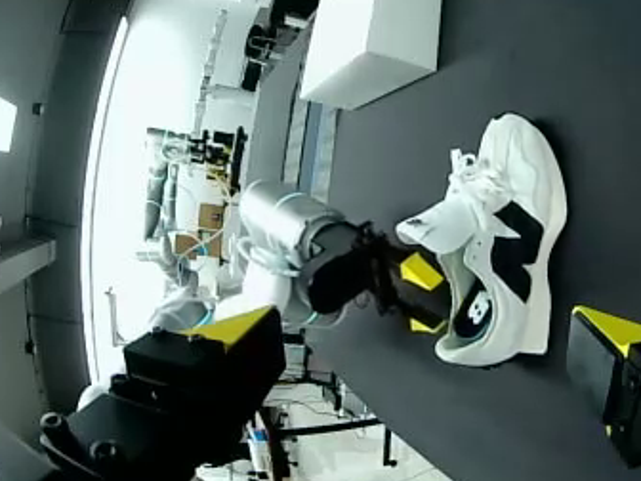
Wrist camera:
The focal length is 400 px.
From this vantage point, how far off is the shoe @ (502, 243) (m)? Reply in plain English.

The distance from the camera to the shoe @ (502, 243) is 0.37 metres.

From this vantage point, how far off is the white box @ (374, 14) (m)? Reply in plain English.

The distance from the camera to the white box @ (374, 14) is 0.57 metres.

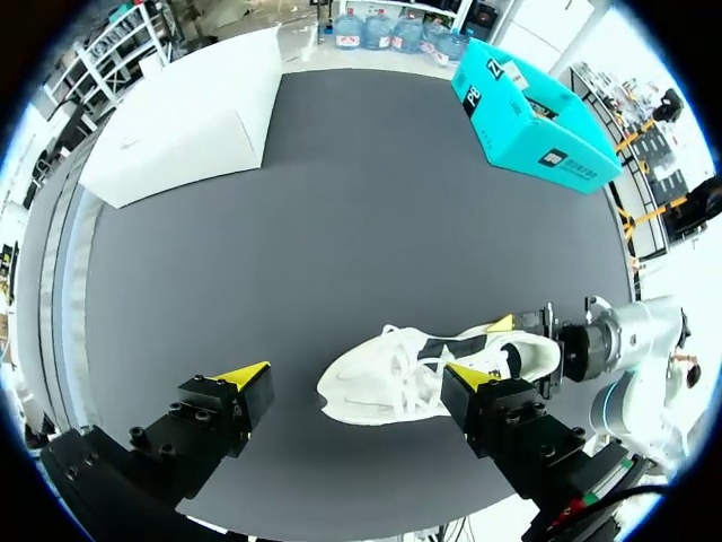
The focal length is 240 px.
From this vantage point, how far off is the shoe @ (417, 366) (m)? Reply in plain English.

The distance from the camera to the shoe @ (417, 366) is 0.23 metres.

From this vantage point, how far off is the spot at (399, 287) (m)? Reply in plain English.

The distance from the camera to the spot at (399, 287) is 0.31 metres.

